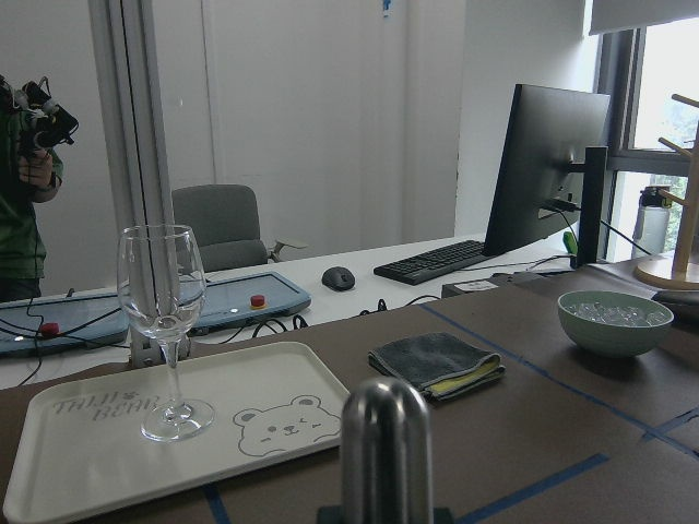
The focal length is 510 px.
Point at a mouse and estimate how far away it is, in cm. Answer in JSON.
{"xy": [339, 278], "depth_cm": 123.7}
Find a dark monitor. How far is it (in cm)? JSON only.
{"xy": [554, 122], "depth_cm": 101.9}
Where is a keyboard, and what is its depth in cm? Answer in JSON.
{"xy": [426, 266], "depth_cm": 135.3}
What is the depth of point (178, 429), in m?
0.490
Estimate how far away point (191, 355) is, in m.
0.644
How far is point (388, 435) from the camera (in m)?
0.112
